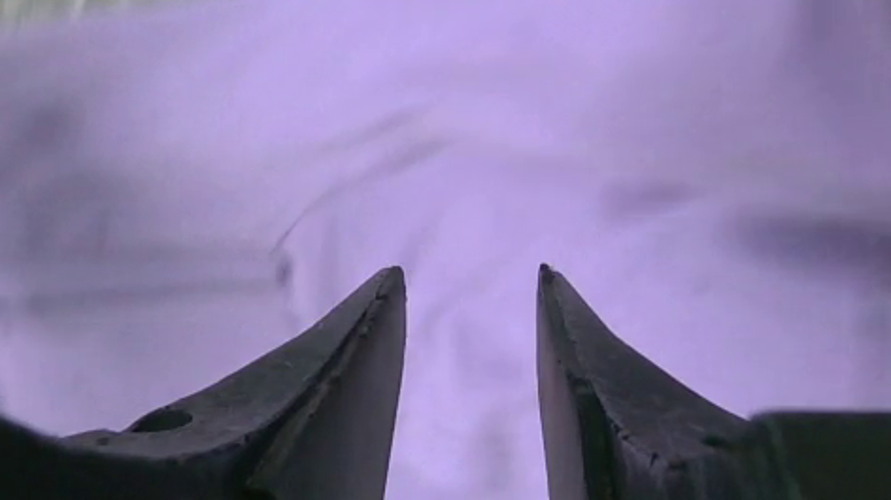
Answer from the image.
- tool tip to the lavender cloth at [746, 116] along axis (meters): 0.079
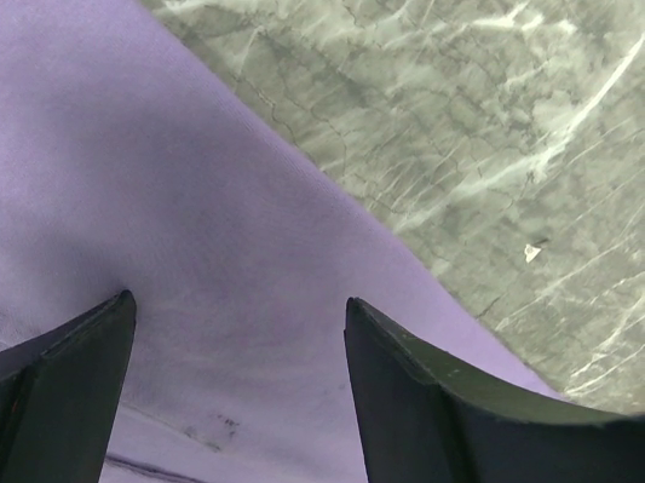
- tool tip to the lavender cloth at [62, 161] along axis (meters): 0.016
